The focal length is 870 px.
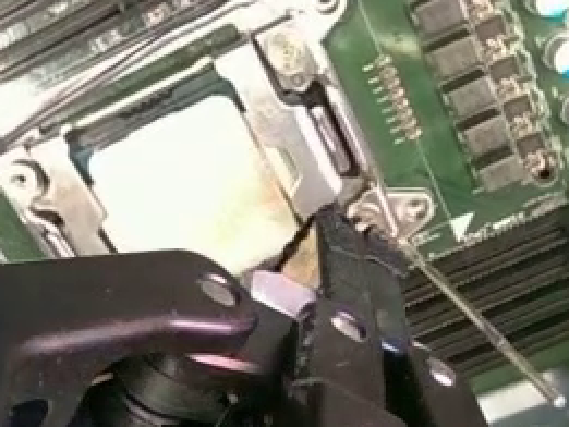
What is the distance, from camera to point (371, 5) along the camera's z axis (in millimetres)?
198

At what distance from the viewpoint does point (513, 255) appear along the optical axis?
222mm

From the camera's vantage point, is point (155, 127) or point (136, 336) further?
point (155, 127)

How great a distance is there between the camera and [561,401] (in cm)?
23.5

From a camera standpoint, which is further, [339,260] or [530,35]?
[530,35]

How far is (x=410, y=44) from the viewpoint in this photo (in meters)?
0.202

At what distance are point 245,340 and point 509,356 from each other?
0.472 feet

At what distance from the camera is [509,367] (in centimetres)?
23.8

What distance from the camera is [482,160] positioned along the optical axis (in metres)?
0.211

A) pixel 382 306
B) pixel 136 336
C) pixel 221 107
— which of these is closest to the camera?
pixel 136 336

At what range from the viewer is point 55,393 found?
91mm

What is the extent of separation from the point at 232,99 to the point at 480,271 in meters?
0.078

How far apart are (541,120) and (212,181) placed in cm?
8.0

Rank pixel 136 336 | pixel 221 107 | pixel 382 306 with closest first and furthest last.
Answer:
pixel 136 336
pixel 382 306
pixel 221 107

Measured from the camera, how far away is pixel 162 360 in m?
0.104

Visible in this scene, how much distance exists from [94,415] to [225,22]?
11.4cm

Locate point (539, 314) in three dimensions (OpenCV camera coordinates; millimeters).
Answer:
(68, 27, 230)

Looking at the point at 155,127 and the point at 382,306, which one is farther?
the point at 155,127

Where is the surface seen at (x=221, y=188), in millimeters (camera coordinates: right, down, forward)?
(-15, -6, 207)

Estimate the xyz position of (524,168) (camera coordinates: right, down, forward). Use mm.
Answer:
(59, -11, 215)

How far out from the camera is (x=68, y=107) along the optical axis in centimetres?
20.4

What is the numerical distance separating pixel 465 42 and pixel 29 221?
111 millimetres

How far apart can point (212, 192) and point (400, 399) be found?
0.099m
